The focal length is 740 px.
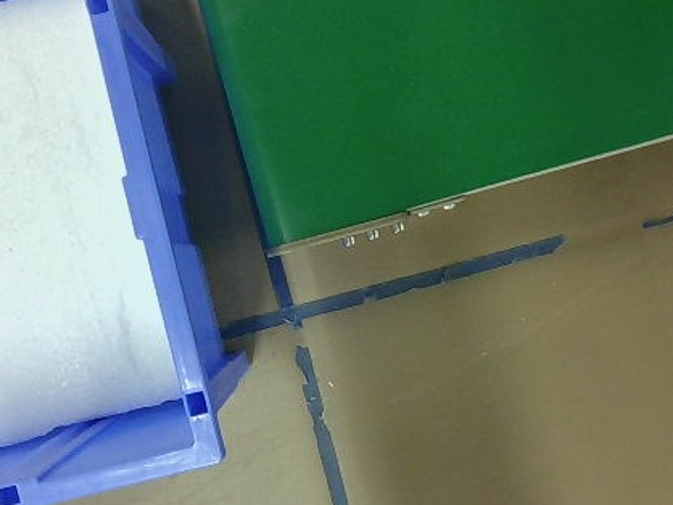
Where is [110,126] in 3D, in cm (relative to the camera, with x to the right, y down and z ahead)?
(-13.7, -7.7, 45.7)

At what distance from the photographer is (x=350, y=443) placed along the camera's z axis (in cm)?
48.6

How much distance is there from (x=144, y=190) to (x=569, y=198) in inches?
10.88

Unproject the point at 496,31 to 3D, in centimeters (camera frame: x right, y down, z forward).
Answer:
(9.0, -12.4, 41.7)

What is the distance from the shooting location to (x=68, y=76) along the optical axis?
0.458 m

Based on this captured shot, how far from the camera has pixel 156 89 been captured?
472mm

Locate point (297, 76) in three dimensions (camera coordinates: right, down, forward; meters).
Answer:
(-0.022, -0.098, 0.418)

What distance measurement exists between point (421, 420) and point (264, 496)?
114mm

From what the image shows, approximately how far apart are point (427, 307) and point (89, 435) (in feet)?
0.721

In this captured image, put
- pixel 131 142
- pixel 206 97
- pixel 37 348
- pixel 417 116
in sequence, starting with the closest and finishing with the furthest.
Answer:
1. pixel 131 142
2. pixel 417 116
3. pixel 37 348
4. pixel 206 97

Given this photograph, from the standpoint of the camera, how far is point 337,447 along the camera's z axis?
486 millimetres

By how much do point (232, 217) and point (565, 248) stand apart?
21.8 centimetres

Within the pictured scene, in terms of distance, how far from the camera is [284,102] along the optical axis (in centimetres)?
41.8

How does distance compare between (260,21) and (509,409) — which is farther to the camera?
(509,409)

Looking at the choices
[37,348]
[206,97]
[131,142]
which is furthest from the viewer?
[206,97]

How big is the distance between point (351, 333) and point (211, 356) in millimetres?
93

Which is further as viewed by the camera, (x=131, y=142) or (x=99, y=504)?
(x=99, y=504)

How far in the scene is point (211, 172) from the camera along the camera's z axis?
48.6cm

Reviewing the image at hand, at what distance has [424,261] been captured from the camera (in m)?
0.485

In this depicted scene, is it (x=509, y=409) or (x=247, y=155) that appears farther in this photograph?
(x=509, y=409)

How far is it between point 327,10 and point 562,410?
292 millimetres

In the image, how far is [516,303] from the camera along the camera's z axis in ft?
1.591

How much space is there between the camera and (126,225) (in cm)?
45.7
